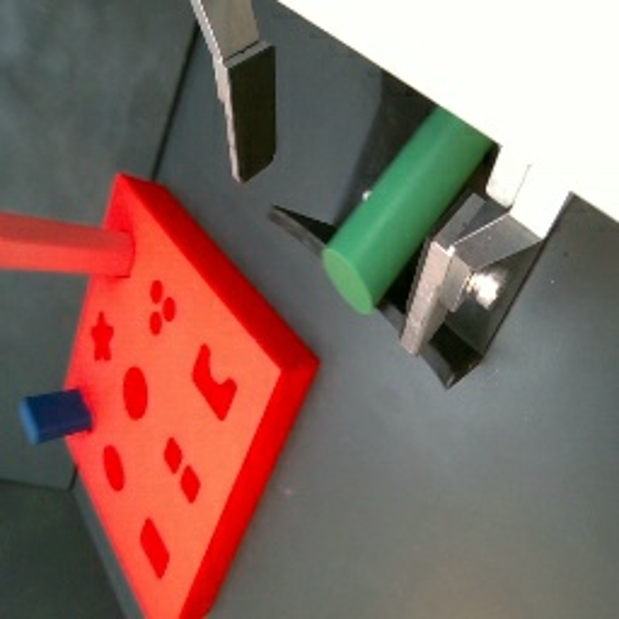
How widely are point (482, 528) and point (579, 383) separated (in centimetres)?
8.3

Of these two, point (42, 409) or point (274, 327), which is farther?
point (42, 409)

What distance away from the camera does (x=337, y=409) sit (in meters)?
0.279

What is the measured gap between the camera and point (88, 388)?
385 mm

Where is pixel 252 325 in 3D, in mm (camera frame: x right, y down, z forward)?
(-35, 7, 272)

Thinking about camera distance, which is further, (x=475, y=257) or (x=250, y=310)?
(x=250, y=310)

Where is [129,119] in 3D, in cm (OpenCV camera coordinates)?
(-17.0, -14.2, 37.0)

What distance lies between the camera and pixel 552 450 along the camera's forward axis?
20.4cm

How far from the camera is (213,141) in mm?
348

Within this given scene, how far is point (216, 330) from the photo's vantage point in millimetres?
278

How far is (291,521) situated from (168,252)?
191 mm

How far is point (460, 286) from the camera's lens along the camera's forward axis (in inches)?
4.31

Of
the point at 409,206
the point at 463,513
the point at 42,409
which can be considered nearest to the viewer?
the point at 409,206

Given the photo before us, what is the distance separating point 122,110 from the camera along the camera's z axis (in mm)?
365

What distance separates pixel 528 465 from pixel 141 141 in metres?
0.385

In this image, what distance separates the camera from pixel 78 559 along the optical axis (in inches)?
18.01

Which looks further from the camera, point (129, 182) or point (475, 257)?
point (129, 182)

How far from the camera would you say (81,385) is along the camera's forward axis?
15.44 inches

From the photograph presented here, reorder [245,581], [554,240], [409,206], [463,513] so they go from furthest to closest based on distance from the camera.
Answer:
[245,581], [463,513], [554,240], [409,206]

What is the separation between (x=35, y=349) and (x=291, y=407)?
1.104 feet

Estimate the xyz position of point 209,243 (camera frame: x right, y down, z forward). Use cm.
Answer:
(-8.4, -4.7, 34.2)

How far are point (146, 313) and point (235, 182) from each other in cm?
11.6

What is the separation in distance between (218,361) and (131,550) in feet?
0.586
